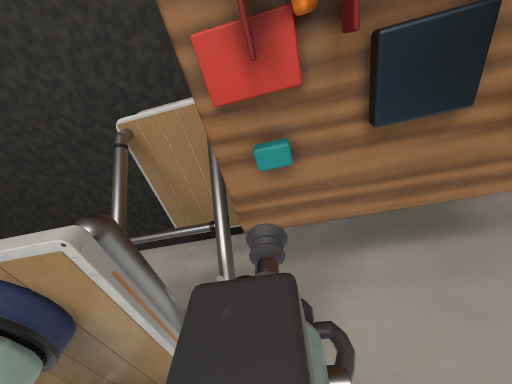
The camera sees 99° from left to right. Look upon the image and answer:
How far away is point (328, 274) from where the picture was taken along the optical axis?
3.689 feet

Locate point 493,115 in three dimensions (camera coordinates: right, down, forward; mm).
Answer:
(353, -114, 327)

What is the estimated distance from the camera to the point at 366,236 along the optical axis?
1.261 m

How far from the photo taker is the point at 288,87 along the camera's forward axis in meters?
0.303

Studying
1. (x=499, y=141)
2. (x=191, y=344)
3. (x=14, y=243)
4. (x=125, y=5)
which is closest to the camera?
(x=191, y=344)

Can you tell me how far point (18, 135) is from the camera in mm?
1182

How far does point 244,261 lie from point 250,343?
133.7cm

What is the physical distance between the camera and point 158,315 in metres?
0.335

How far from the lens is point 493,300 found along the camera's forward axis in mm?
862

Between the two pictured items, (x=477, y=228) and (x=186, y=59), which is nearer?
(x=186, y=59)

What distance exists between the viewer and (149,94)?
1.054 metres

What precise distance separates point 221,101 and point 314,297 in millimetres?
1018

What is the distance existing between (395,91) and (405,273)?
1042 mm

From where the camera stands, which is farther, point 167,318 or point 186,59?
point 167,318

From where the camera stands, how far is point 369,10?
10.43 inches

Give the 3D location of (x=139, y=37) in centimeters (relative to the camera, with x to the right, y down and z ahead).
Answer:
(-49.2, -65.3, 93.1)

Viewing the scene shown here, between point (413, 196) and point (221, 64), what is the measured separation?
15.71 inches

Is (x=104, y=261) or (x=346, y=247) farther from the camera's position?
(x=346, y=247)

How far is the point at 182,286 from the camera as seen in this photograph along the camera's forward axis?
128.7 cm

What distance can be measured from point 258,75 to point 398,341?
1.042 meters

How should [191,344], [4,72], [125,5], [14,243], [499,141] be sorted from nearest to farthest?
1. [191,344]
2. [14,243]
3. [499,141]
4. [125,5]
5. [4,72]

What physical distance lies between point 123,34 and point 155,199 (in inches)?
33.61

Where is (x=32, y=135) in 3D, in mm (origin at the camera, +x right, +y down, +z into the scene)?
(-1198, -303, 1180)
